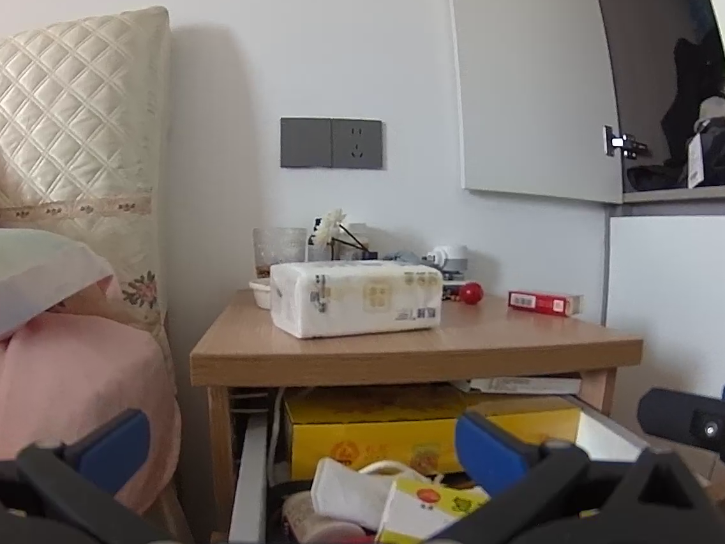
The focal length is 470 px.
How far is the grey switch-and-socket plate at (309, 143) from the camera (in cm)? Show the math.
Actual span: about 16.6 cm
Edge pixels: (280, 142), (381, 144)
Apparent span = sqrt((381 - 280)^2 + (144 - 142)^2) = 101 px
Distance from the camera = focal length * actual span / apparent span = 470 * 16.6 / 101 = 77.2 cm
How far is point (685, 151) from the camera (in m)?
0.626
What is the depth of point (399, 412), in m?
0.368
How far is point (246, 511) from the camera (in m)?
0.252
